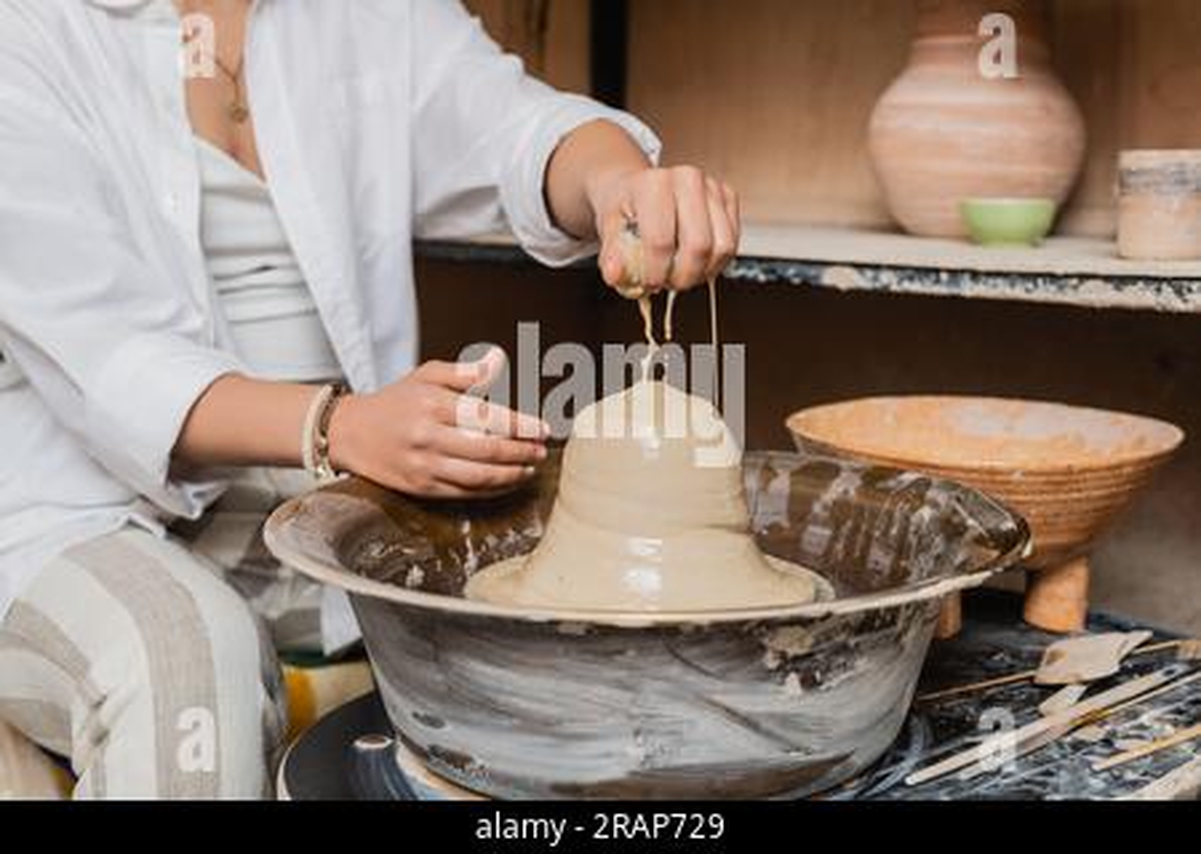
How far off is the point at (81, 326) from whoever took this picture? No need to be exact. Reply in plain English.
In this image, the depth of the point at (81, 326) is roughly 145 cm.
How far off is the beaded bracelet at (321, 433) from whoever took this picture? No need to be exact. Reply in plain English.
In this image, the depth of the beaded bracelet at (321, 433) is roughly 144 cm.
How far off is the green ceramic bowl at (1010, 220) from whoever took this picture? No need to be exact. Reply in plain English.
In this image, the depth of the green ceramic bowl at (1010, 220) is roughly 174 cm.
How far off is the point at (297, 190) from whoever took this picture? No need to be exact. Reply in plain English.
In this image, the depth of the point at (297, 190) is roughly 165 cm.
How far off is the pottery tool at (1047, 727) from whoever took this picture? No need to be exact. Reply in plain English.
In this image, the depth of the pottery tool at (1047, 727) is roughly 140 cm.
